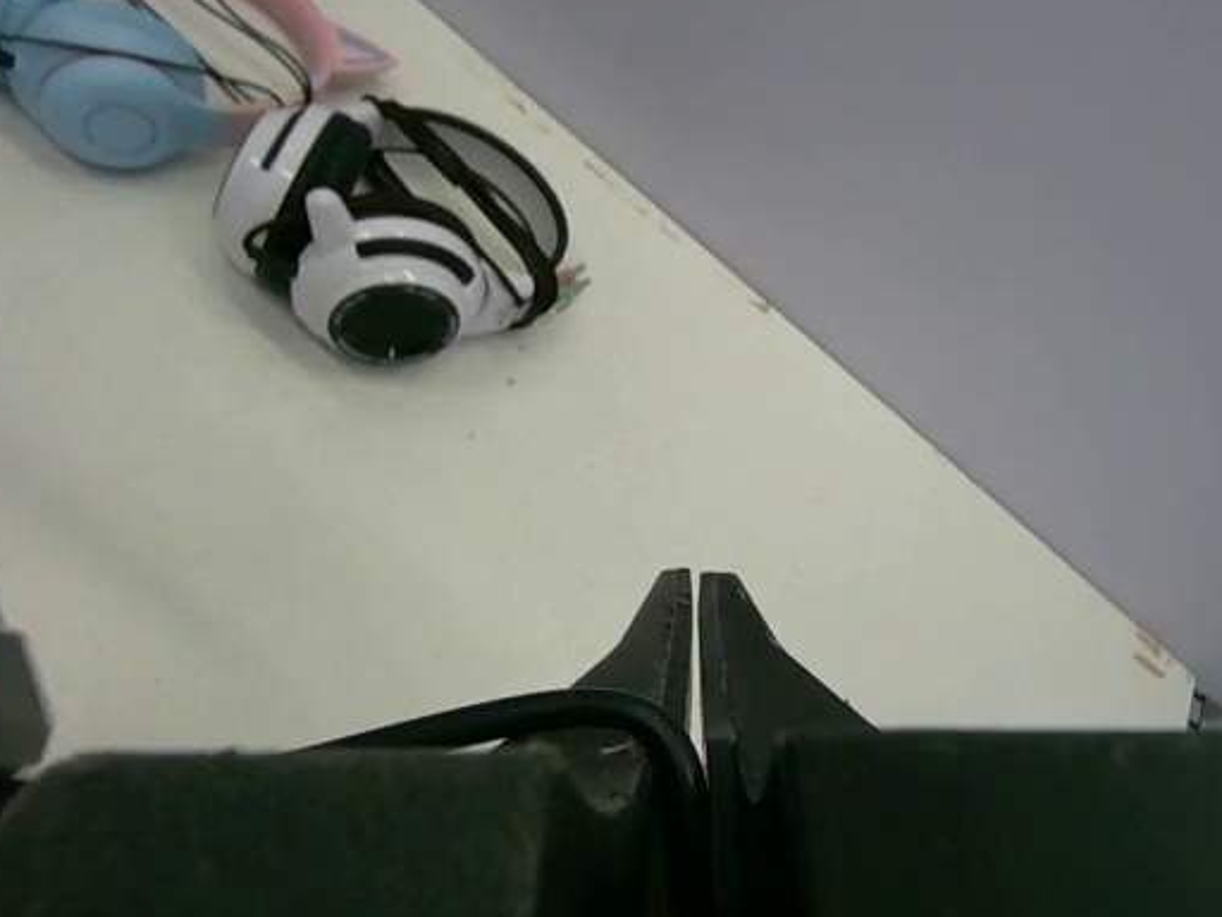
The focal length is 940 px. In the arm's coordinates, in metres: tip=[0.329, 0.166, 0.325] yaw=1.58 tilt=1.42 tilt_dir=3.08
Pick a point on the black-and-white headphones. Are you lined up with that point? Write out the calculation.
Black-and-white headphones: at (385, 273)
Going straight down, the gripper lands at: (349, 864)
Gap right in the image ≈ -0.044 m (measured in the arm's xy plane; from this camera angle, the point appears right of the landing spot)
Gap up in the image ≈ 0.253 m
Image right, in the arm's axes = (cos(yaw), sin(yaw)) = (cos(1.58), sin(1.58)) = (-0.009, 1.000)
Image up, in the arm's axes = (-sin(yaw), cos(yaw)) = (-1.000, -0.009)
Move = gap right · image right + gap up · image up = -0.044 · (-0.009, 1.000) + 0.253 · (-1.000, -0.009) = (-0.253, -0.046) m
New position = tip + move = (0.329, 0.166) + (-0.253, -0.046) = (0.076, 0.120) m
Distance to move = √((-0.253)² + (-0.046)²) = 0.257 m
Lined up (within 0.02 m)? 0.257 ≥ 0.02, so no
